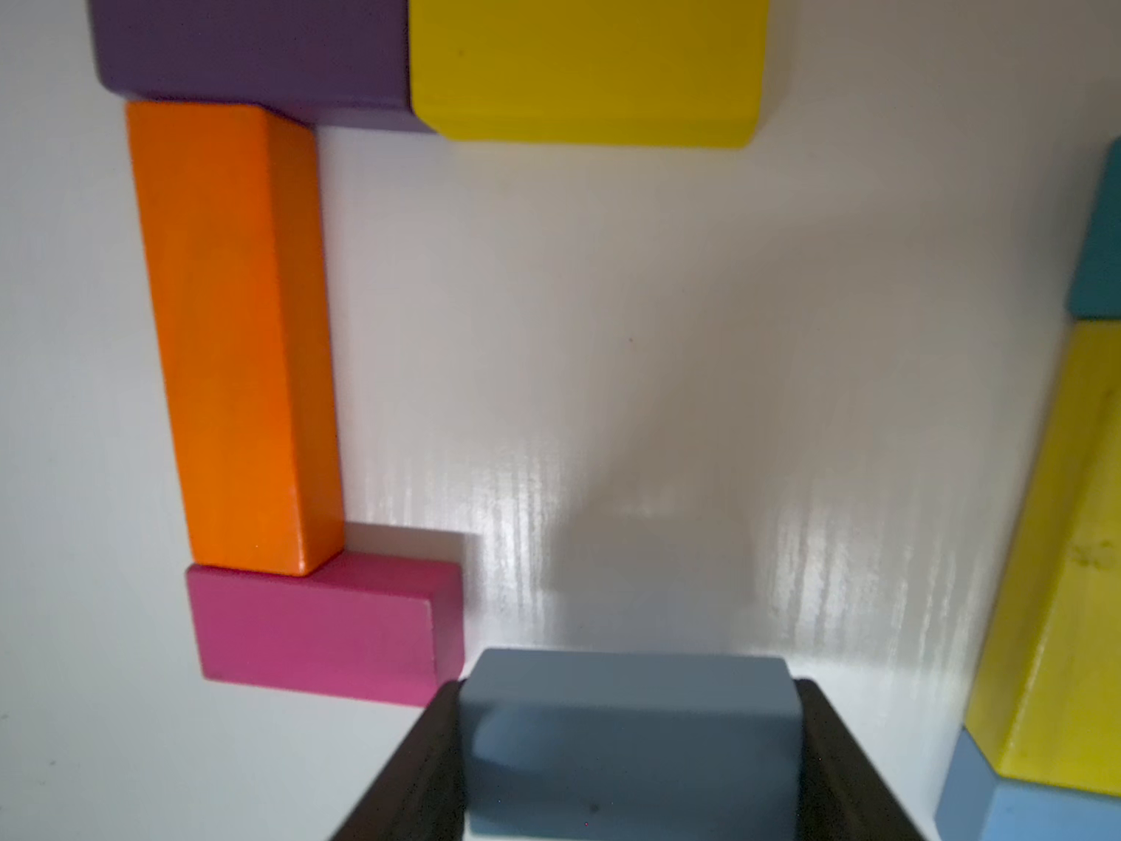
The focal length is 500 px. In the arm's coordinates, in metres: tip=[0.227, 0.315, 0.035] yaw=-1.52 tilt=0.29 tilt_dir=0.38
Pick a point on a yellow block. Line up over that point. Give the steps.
Yellow block: at (588, 70)
Where the gripper would land: (621, 721)
Gap right in the image ≈ -0.008 m
Gap up in the image ≈ 0.112 m
Image right, in the arm's axes = (cos(yaw), sin(yaw)) = (cos(-1.52), sin(-1.52)) = (0.051, -0.999)
Image up, in the arm's axes = (-sin(yaw), cos(yaw)) = (0.999, 0.051)
Move = gap right * image right + gap up * image up = -0.008 * (0.051, -0.999) + 0.112 * (0.999, 0.051) = (0.111, 0.014) m
Goal = tip + move = (0.227, 0.315) + (0.111, 0.014) = (0.338, 0.329) m
Length of the move = sqrt(0.111^2 + 0.014^2) = 0.112 m
Lined up before moving (within 0.02 m)? 0.112 >= 0.02, so no
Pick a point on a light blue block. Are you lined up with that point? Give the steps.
Light blue block: at (631, 754)
Where the gripper would land: (621, 721)
Gap right in the image ≈ 0.003 m
Gap up in the image ≈ 0.006 m, ignoring height (the point only appears below the landing spot because of the viewpoint)
Image right, in the arm's axes = (cos(yaw), sin(yaw)) = (cos(-1.52), sin(-1.52)) = (0.051, -0.999)
Image up, in the arm's axes = (-sin(yaw), cos(yaw)) = (0.999, 0.051)
Move = gap right * image right + gap up * image up = 0.003 * (0.051, -0.999) + 0.006 * (0.999, 0.051) = (0.006, -0.003) m
Goal = tip + move = (0.227, 0.315) + (0.006, -0.003) = (0.233, 0.312) m
Length of the move = sqrt(0.006^2 + (-0.003)^2) = 0.007 m
Lined up (within 0.02 m)? 0.007 < 0.02, so yes
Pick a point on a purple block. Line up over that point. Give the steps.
Purple block: at (249, 54)
Where the gripper would land: (621, 721)
Gap right in the image ≈ -0.074 m
Gap up in the image ≈ 0.116 m
Image right, in the arm's axes = (cos(yaw), sin(yaw)) = (cos(-1.52), sin(-1.52)) = (0.051, -0.999)
Image up, in the arm's axes = (-sin(yaw), cos(yaw)) = (0.999, 0.051)
Move = gap right * image right + gap up * image up = -0.074 * (0.051, -0.999) + 0.116 * (0.999, 0.051) = (0.112, 0.080) m
Goal = tip + move = (0.227, 0.315) + (0.112, 0.080) = (0.339, 0.395) m
Length of the move = sqrt(0.112^2 + 0.080^2) = 0.138 m
Lined up before moving (within 0.02 m)? 0.138 >= 0.02, so no
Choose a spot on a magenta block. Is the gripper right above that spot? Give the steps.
Magenta block: at (322, 629)
Where the gripper would land: (621, 721)
Gap right in the image ≈ -0.074 m
Gap up in the image ≈ 0.003 m
Image right, in the arm's axes = (cos(yaw), sin(yaw)) = (cos(-1.52), sin(-1.52)) = (0.051, -0.999)
Image up, in the arm's axes = (-sin(yaw), cos(yaw)) = (0.999, 0.051)
Move = gap right * image right + gap up * image up = -0.074 * (0.051, -0.999) + 0.003 * (0.999, 0.051) = (-0.001, 0.074) m
Goal = tip + move = (0.227, 0.315) + (-0.001, 0.074) = (0.226, 0.389) m
Length of the move = sqrt((-0.001)^2 + 0.074^2) = 0.074 m
Lined up (within 0.02 m)? 0.074 >= 0.02, so no
